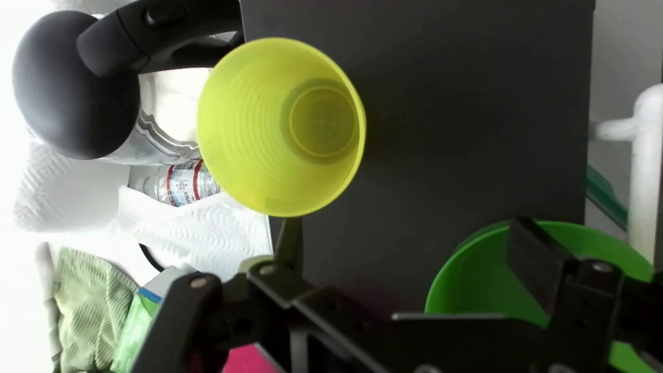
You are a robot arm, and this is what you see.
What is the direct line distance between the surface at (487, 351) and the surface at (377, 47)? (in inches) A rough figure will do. 8 in
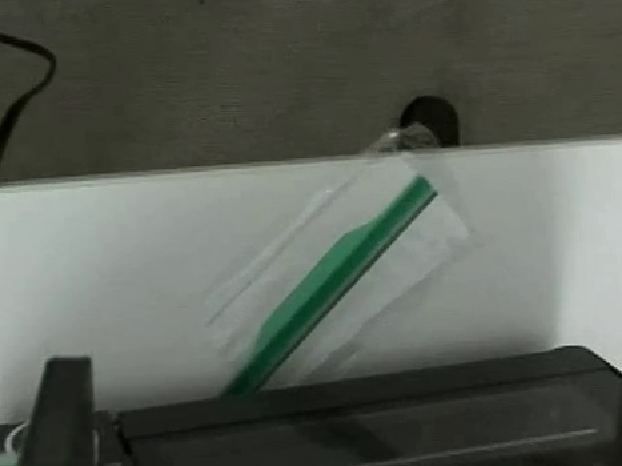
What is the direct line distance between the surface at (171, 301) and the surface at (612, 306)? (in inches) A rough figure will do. 11 in
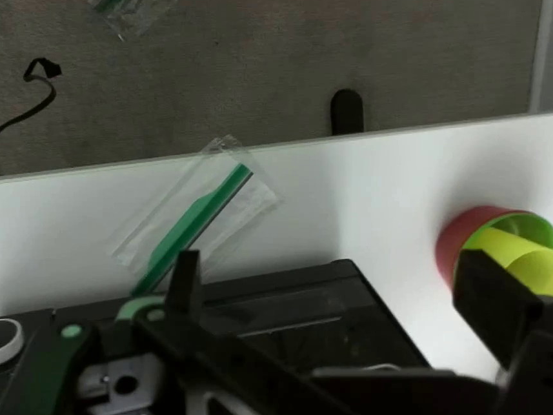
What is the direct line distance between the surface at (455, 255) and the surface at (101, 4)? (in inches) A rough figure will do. 37 in
